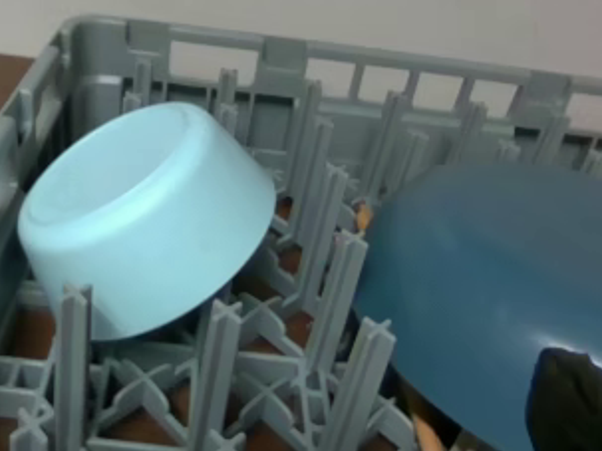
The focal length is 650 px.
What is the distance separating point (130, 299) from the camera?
24.2cm

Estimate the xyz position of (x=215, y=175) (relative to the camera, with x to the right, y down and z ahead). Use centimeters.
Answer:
(-3.4, -2.0, 25.1)

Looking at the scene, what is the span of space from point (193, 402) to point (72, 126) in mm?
231

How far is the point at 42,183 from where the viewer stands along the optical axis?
272mm

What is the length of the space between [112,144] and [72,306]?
85 mm

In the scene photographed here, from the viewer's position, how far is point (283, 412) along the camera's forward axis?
0.28m

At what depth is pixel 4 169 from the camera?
286mm

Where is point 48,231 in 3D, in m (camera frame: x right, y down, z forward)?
(-0.099, 0.003, 0.242)

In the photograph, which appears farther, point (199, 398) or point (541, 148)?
point (541, 148)

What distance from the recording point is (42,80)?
32.4 centimetres

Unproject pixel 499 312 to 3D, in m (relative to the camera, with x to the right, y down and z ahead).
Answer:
(0.069, 0.030, 0.245)

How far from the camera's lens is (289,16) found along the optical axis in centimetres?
57.4

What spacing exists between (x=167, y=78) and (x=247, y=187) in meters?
0.20

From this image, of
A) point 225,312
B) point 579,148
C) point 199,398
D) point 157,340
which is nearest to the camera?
point 225,312

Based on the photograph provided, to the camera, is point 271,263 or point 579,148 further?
point 579,148

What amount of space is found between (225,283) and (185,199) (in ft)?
0.12

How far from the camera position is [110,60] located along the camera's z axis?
0.42 metres

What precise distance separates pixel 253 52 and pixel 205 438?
0.28 metres

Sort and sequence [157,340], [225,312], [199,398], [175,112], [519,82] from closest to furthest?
[225,312] < [199,398] < [175,112] < [157,340] < [519,82]

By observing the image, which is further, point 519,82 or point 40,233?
point 519,82

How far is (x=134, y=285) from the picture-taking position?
0.788ft

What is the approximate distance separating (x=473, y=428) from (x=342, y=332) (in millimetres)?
70

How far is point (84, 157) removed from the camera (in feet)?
0.90
